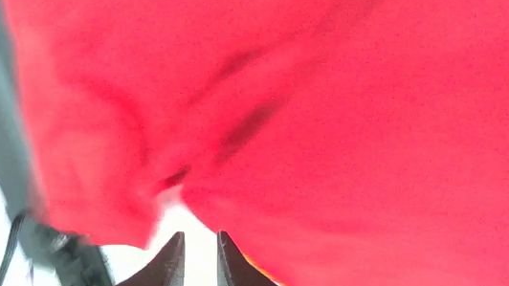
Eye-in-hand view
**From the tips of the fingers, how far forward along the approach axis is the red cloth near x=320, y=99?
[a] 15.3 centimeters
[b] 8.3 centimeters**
b

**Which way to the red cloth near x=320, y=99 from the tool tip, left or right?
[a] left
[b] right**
b

